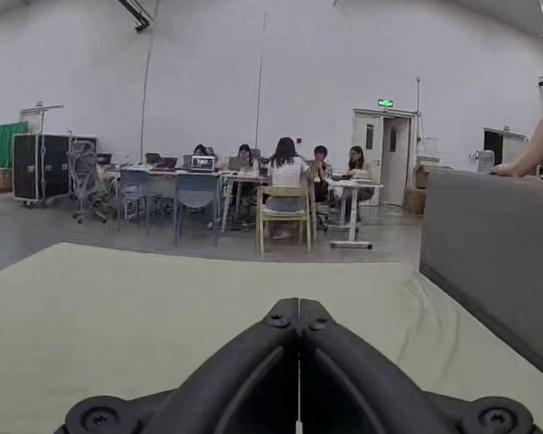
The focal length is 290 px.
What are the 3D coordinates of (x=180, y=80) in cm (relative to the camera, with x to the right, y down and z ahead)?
(-203.3, -288.9, 556.0)

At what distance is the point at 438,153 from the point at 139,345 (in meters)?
7.022

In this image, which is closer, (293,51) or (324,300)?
(324,300)

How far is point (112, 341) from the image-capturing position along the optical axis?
2.358 feet

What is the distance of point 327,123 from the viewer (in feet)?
18.999

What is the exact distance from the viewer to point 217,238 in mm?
3460

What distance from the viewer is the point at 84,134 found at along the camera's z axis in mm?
5770

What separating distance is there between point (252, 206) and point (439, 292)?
4.054 metres

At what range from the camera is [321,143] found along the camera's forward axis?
19.282 ft

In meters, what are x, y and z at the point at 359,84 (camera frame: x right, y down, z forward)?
(1.892, -2.887, 5.614)

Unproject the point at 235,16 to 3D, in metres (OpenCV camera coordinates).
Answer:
(-0.899, -4.359, 5.272)

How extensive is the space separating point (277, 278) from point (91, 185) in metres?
3.482

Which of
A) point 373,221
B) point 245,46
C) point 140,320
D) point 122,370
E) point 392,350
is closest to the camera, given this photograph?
point 122,370

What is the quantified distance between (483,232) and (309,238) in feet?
7.858

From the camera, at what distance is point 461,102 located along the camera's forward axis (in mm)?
5688

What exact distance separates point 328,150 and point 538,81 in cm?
739.5

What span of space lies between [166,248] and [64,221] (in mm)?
2037

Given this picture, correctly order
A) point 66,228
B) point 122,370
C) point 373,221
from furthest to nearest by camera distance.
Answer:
1. point 373,221
2. point 66,228
3. point 122,370

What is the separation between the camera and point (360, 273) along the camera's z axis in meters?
1.301

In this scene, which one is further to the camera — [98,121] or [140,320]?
[98,121]

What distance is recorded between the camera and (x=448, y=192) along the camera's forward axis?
3.533 ft

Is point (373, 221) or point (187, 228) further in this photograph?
point (373, 221)

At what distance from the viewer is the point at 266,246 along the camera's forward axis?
3.312m
